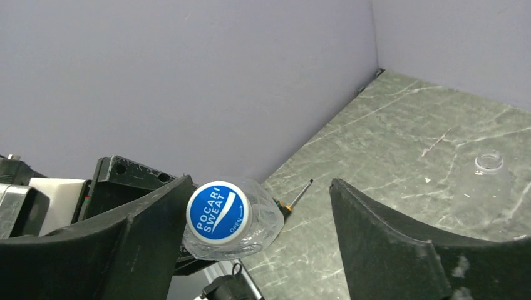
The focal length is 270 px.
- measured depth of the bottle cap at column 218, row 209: 12.2 centimetres
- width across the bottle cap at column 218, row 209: 2.9 centimetres
